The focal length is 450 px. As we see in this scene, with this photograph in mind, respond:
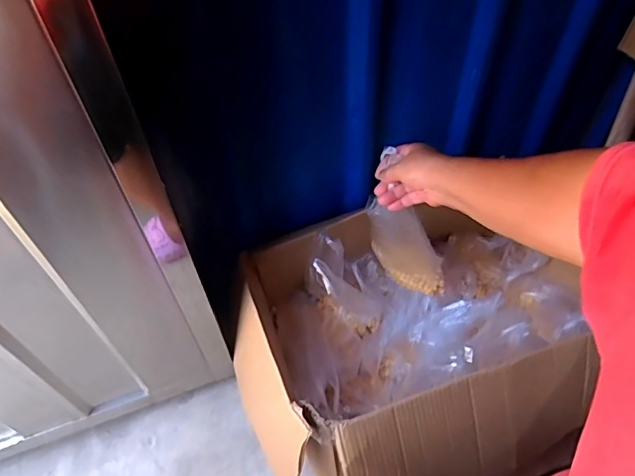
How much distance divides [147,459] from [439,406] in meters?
0.50

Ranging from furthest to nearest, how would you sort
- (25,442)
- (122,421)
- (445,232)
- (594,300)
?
(445,232), (122,421), (25,442), (594,300)

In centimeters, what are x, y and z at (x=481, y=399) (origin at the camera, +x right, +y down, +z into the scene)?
(20.4, 20.1, 56.7)

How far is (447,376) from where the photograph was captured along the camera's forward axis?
58.4 centimetres

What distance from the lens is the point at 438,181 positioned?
0.51 m

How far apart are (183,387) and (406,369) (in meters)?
0.38

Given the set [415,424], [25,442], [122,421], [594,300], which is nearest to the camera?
[594,300]

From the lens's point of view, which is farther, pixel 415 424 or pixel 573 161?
pixel 415 424

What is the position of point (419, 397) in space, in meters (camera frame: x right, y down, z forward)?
(0.123, 0.191, 0.546)

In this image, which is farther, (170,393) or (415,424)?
(170,393)

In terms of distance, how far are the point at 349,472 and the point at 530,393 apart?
0.807 feet

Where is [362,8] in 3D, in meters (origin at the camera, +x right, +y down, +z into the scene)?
(0.056, -0.284, 0.562)

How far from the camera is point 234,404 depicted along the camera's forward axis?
0.81 metres

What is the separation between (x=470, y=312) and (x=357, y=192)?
269 mm

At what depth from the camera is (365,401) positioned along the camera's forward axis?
715 mm

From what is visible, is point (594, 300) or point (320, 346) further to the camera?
point (320, 346)

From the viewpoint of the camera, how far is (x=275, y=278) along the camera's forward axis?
30.76 inches

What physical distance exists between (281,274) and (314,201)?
136 millimetres

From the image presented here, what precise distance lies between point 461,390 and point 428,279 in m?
0.21

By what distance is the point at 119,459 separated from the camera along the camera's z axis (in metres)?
0.76

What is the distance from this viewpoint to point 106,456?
764 millimetres

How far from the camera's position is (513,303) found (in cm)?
85.8

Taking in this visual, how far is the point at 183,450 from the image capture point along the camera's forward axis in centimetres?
76.4
